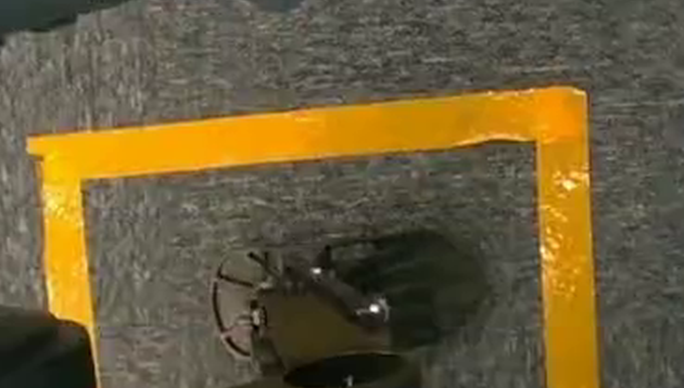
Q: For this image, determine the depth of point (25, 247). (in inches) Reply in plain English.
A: The depth of point (25, 247) is 20.3 inches.
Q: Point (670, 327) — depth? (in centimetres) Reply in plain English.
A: The depth of point (670, 327) is 43.9 centimetres.
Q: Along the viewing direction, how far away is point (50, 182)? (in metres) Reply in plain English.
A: Point (50, 182) has a depth from the camera of 0.507 metres.
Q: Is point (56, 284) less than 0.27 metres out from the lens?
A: No.
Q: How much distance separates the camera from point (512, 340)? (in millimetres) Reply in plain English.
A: The z-distance from the camera to point (512, 340) is 457 millimetres.
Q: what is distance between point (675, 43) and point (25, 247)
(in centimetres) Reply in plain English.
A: Straight-line distance, point (675, 43) to point (25, 247): 41.0 centimetres.
